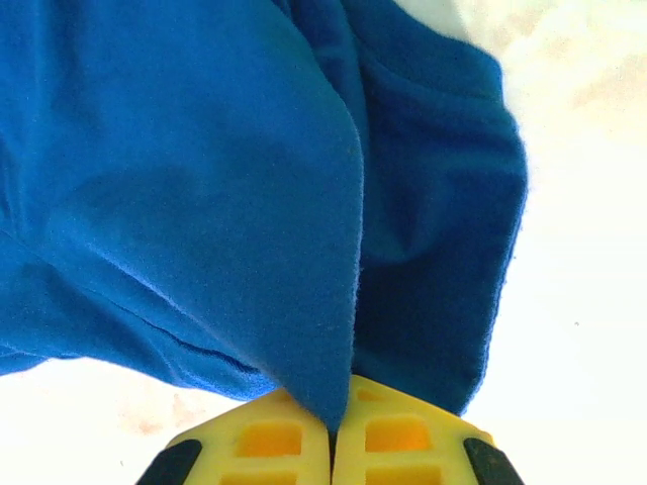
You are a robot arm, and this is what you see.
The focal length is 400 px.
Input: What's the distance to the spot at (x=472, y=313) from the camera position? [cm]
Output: 14.3
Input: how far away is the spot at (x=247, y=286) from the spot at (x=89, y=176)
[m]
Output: 0.090
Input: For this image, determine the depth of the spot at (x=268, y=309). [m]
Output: 0.104
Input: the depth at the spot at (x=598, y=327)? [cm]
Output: 14.3
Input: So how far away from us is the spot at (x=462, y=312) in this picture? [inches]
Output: 5.7
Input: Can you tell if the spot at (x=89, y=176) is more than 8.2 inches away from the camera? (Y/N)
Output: N.
